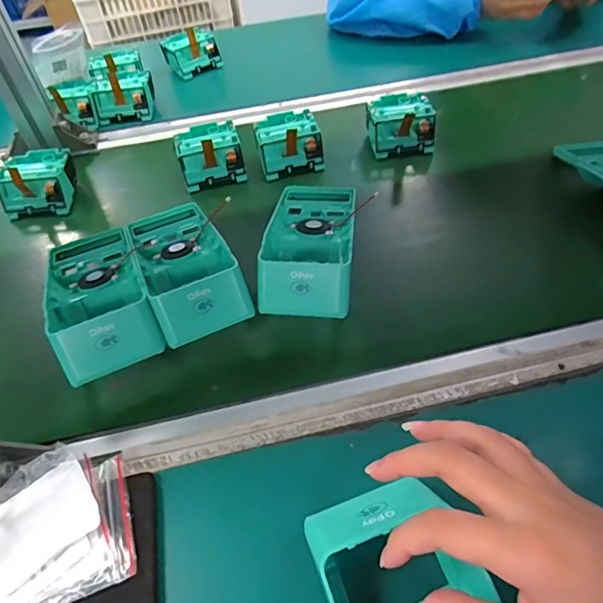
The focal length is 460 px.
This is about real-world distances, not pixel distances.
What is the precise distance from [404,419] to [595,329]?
184mm

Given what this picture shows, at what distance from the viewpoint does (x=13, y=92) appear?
1.743 ft

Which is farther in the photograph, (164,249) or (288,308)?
(164,249)

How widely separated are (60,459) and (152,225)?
26.9 cm

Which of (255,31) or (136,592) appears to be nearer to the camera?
(136,592)

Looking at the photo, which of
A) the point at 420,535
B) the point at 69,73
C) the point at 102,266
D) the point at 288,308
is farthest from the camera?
the point at 69,73

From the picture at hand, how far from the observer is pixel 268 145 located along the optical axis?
21.19 inches

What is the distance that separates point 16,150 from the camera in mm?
576

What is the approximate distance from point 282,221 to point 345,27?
0.484 meters

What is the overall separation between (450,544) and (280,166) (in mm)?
446

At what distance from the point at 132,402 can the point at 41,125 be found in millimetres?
402

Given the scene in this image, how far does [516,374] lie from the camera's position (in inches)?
14.56

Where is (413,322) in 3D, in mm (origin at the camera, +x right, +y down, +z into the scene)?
(103, 20, 430)

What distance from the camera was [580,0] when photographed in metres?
0.706

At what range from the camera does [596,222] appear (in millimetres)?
473

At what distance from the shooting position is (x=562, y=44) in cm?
74.0

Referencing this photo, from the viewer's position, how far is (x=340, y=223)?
18.32 inches

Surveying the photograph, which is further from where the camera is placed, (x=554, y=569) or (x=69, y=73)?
(x=69, y=73)

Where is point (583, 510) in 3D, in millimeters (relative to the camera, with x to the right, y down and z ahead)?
(124, 92, 206)

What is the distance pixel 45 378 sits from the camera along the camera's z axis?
40.4cm

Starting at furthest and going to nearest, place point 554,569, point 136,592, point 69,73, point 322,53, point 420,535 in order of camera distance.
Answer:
point 322,53 > point 69,73 > point 136,592 > point 420,535 > point 554,569

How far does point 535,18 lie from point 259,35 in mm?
465

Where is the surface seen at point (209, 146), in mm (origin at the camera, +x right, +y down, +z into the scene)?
(-103, -173, 511)
